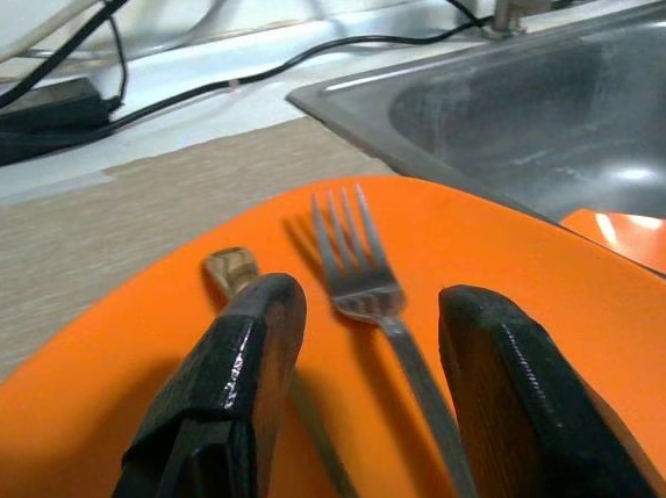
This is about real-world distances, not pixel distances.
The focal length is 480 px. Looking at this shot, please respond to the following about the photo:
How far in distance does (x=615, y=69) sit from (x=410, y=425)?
0.54m

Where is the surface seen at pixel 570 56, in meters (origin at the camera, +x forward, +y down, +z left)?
(0.483, -0.198, -0.243)

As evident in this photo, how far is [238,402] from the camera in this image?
0.06 meters

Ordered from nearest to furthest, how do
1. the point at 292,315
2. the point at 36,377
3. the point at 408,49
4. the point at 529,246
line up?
the point at 292,315 < the point at 36,377 < the point at 529,246 < the point at 408,49

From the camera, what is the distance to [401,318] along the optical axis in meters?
0.17

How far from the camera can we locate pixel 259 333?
75 mm

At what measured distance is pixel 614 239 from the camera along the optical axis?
42.5cm

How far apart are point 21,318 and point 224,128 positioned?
0.662 ft

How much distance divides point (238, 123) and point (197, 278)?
0.20 meters

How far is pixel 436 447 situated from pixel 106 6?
13.54 inches

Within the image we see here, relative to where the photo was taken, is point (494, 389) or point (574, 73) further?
point (574, 73)

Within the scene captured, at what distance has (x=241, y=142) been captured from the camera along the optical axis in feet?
1.06

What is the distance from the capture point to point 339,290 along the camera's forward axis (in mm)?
176

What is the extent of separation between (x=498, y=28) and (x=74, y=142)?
0.42 meters

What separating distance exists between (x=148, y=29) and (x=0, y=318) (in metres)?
0.29

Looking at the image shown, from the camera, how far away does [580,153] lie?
22.09 inches

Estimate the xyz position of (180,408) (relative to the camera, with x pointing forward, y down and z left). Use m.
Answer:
(0.063, 0.022, 0.021)

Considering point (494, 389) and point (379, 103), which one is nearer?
point (494, 389)

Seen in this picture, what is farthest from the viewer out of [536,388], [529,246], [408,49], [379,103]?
[408,49]

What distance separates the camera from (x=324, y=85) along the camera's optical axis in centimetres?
40.2

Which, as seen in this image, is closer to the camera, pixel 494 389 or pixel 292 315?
pixel 494 389

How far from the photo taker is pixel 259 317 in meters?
0.08

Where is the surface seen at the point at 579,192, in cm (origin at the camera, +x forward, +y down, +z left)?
(56.3, -6.8, -29.6)
